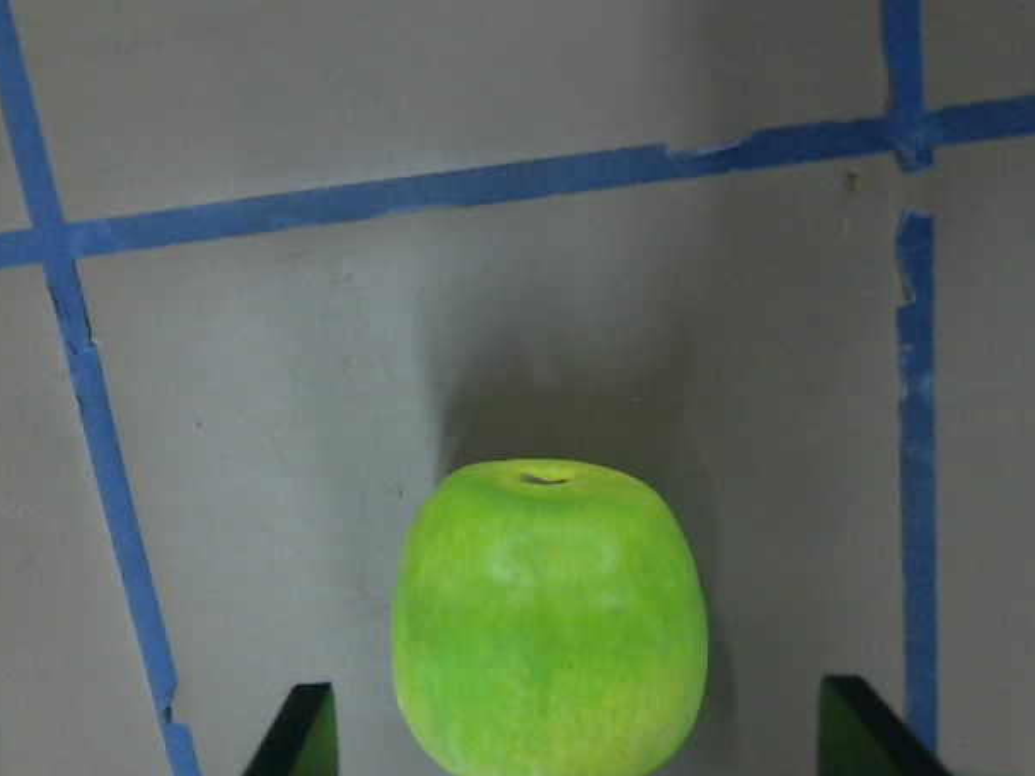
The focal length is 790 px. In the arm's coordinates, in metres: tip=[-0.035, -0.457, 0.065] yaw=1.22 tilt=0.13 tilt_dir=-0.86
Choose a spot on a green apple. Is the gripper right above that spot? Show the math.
Green apple: at (549, 621)
Spot straight below the gripper: (571, 669)
Error right in the picture ≈ -0.005 m
Error up in the picture ≈ 0.010 m
Picture right, in the arm's axes = (cos(yaw), sin(yaw)) = (cos(1.22), sin(1.22)) = (0.344, 0.939)
Picture up, in the arm's axes = (-sin(yaw), cos(yaw)) = (-0.939, 0.344)
Move = error right × picture right + error up × picture up = -0.005 × (0.344, 0.939) + 0.010 × (-0.939, 0.344) = (-0.011, -0.001) m
Goal = tip + move = (-0.035, -0.457) + (-0.011, -0.001) = (-0.046, -0.458) m
Length of the move = √((-0.011)² + (-0.001)²) = 0.011 m
Lined up (within 0.02 m)? 0.011 < 0.02, so yes
